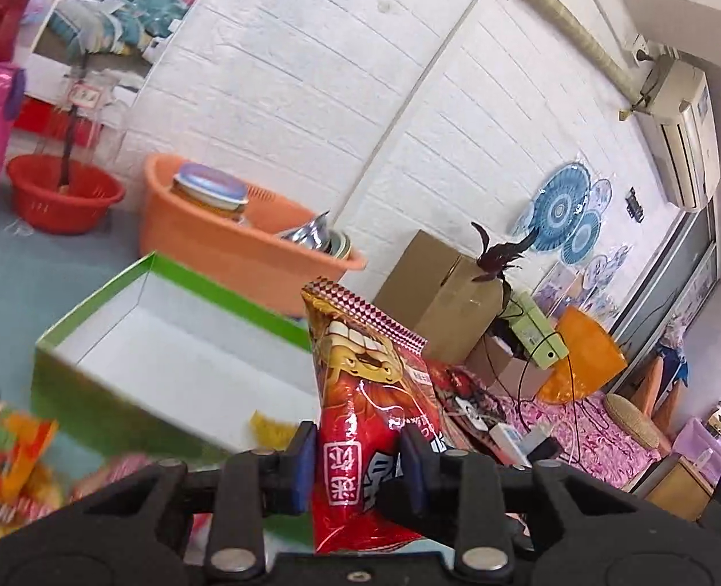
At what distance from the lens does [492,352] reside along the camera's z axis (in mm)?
1038

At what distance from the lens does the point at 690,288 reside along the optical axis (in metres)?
2.332

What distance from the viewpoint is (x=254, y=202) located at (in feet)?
2.340

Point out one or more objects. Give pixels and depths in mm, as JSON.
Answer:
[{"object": "orange basin", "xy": [233, 234], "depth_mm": 472}, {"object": "red snack bag", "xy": [371, 400], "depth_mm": 140}, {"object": "yellow packet", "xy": [270, 429], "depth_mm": 362}, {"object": "open green box", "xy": [80, 376], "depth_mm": 220}, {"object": "red basket", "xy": [62, 200], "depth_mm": 408}]

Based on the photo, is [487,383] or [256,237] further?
[487,383]

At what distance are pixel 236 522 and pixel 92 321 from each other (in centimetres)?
31.5

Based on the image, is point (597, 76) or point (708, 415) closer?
point (597, 76)

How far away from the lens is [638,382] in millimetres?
2421

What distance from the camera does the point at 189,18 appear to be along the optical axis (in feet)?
1.664

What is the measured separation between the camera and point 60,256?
417 mm

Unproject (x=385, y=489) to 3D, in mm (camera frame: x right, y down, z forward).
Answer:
(8, 61, 124)

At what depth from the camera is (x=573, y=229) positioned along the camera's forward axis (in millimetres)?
1283

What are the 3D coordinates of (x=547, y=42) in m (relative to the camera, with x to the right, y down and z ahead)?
(0.444, -0.615, 0.826)

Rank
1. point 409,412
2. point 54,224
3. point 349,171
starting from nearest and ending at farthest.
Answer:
point 409,412, point 54,224, point 349,171

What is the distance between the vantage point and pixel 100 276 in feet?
1.415

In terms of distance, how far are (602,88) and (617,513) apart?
51.29 inches

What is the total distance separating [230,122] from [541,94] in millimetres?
741

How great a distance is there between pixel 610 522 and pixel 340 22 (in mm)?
763
